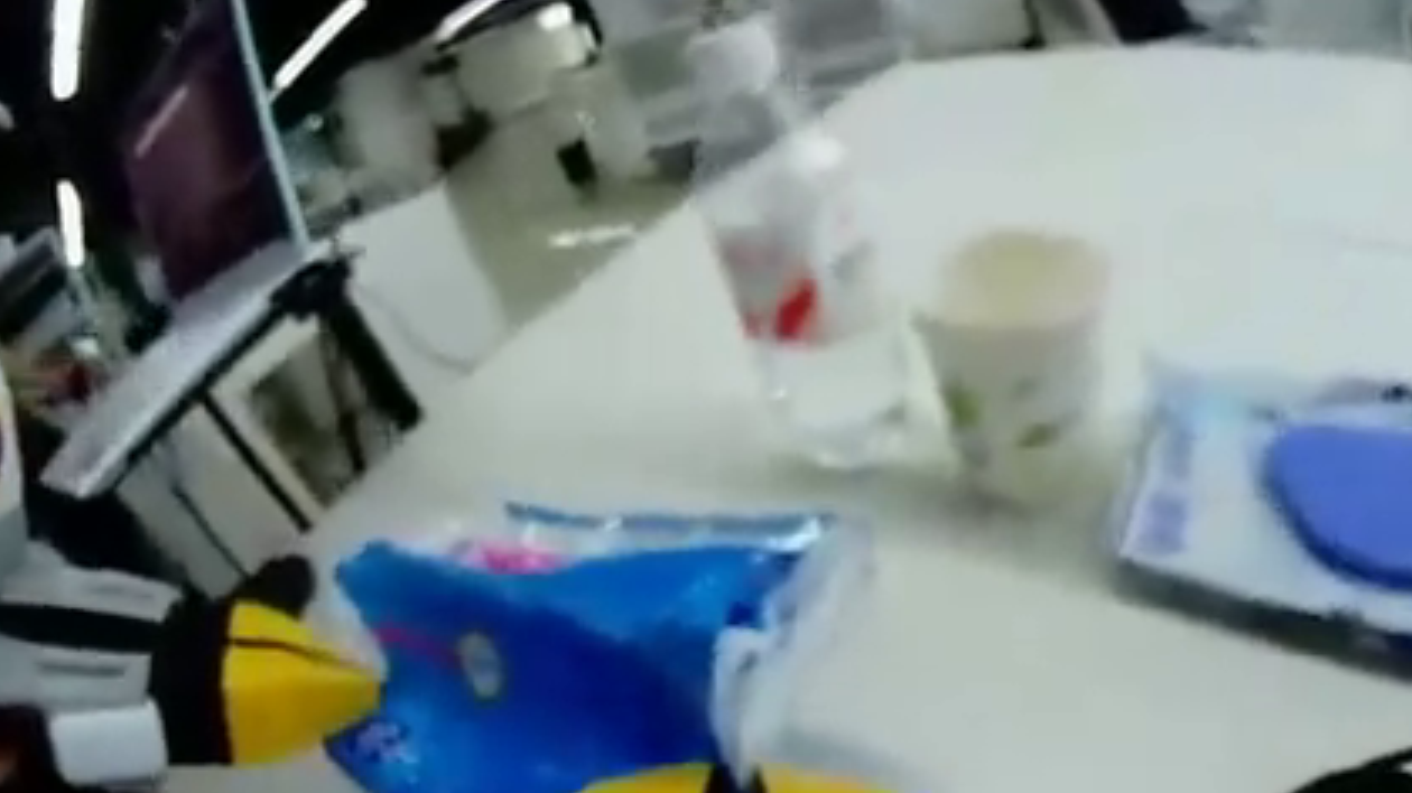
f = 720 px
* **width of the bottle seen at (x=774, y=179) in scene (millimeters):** 51
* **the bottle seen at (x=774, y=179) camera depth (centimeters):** 22.5
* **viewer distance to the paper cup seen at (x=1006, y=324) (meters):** 0.193
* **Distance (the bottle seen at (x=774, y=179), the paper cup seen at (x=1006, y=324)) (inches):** 3.5
